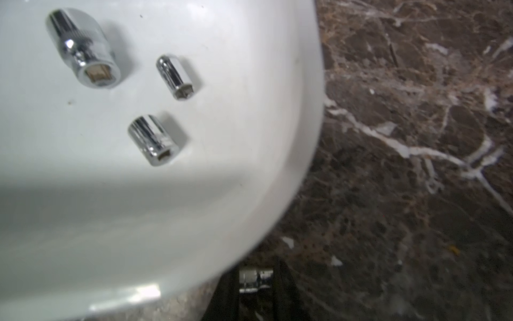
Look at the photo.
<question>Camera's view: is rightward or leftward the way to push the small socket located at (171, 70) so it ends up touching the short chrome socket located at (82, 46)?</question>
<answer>leftward</answer>
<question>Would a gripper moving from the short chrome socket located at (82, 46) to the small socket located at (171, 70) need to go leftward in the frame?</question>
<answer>no</answer>
